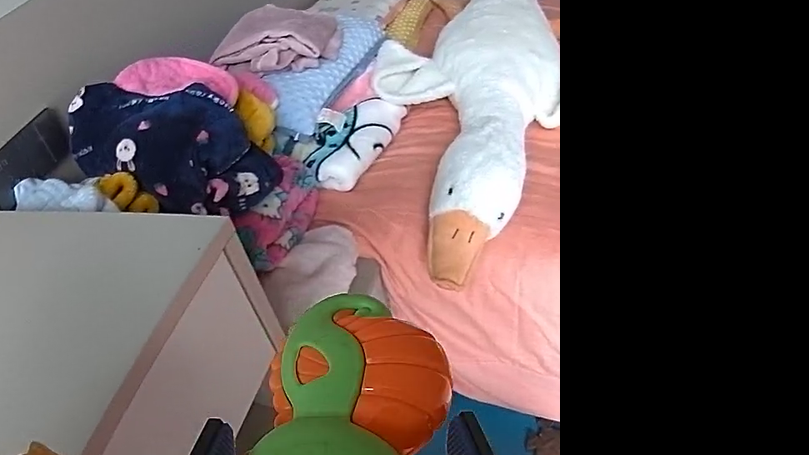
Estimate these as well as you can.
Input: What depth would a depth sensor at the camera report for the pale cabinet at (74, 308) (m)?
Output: 0.408
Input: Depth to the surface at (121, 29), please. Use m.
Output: 0.906
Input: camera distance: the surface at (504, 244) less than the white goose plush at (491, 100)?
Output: Yep
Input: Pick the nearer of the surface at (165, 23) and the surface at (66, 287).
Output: surface at (66, 287)
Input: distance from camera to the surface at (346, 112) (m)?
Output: 0.927
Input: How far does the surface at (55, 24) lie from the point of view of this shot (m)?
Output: 0.775
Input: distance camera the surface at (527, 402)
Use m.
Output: 0.832
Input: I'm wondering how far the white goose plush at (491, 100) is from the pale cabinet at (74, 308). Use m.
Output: 0.720
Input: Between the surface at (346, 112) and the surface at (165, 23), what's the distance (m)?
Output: 0.435
